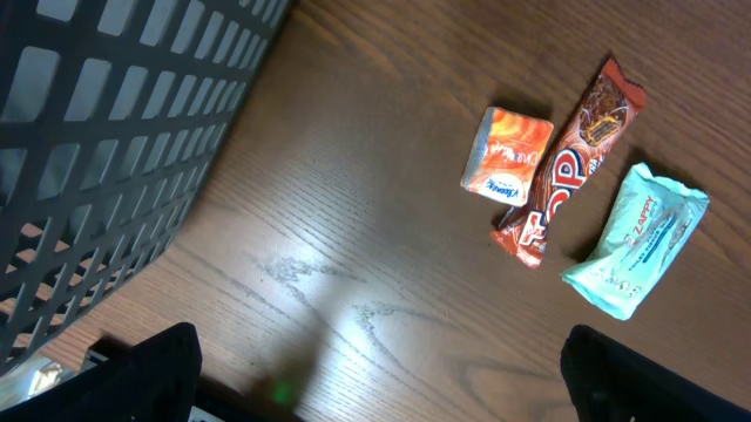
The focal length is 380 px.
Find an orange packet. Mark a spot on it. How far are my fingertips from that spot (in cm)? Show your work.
Where the fingertips would meet: at (374, 346), depth ≈ 9.5 cm
Orange packet: at (512, 136), depth ≈ 30.9 cm
Ahead = object depth - fingertip depth = 30.9 - 9.5 = 21.4 cm
Right of the fingertips ≈ 11.0 cm
Down from the fingertips ≈ -9.4 cm
Total distance = √(ahead² + right² + down²) = √(21.4² + 11.0² + (-9.4)²) = 25.8 cm
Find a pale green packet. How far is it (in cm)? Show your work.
Pixel: (658, 209)
Edge pixels: (593, 304), (674, 180)
Size in the image = √((674 - 593)² + (304 - 180)²) = 148 px
Real size ≈ 12.5 cm
Distance = focal length · real size / size in the image = 380 · 12.5 / 148 = 32.1 cm
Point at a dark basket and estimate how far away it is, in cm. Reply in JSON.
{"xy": [129, 72], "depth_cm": 16.5}
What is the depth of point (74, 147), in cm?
16.2
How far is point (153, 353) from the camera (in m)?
0.081
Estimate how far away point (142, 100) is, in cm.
18.5
